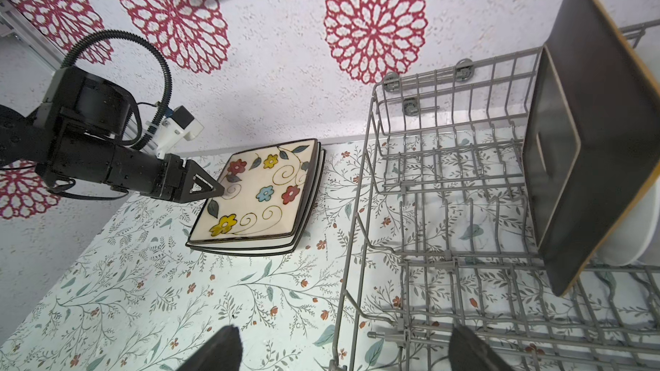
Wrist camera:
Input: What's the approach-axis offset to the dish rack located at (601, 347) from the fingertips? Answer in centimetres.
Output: About 7.7 centimeters.
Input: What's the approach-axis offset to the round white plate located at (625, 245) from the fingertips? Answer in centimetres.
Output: About 9.0 centimeters.
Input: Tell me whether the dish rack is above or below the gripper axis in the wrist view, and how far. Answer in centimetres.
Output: Down: 12.2 centimeters.
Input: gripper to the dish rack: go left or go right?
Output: Right.
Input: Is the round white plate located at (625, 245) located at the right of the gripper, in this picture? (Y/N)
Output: Y.
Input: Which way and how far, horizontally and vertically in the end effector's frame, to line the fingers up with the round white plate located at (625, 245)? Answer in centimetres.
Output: Right: 21.9 centimeters, then down: 2.7 centimeters.
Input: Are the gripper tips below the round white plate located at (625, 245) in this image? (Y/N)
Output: Y.
